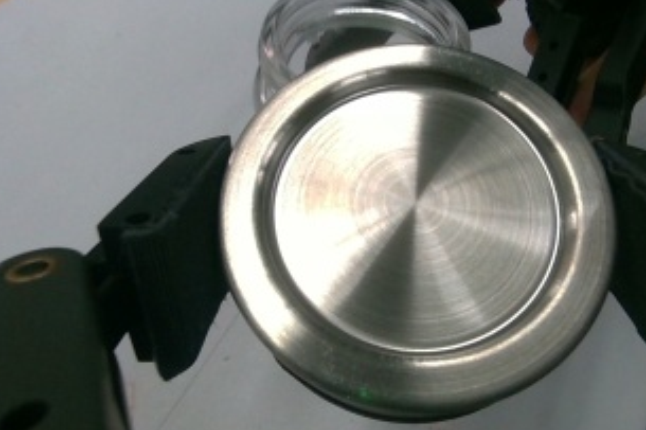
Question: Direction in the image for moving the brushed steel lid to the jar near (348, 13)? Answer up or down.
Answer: up

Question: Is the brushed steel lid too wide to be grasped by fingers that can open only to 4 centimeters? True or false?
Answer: true

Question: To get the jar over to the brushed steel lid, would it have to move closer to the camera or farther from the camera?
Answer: closer

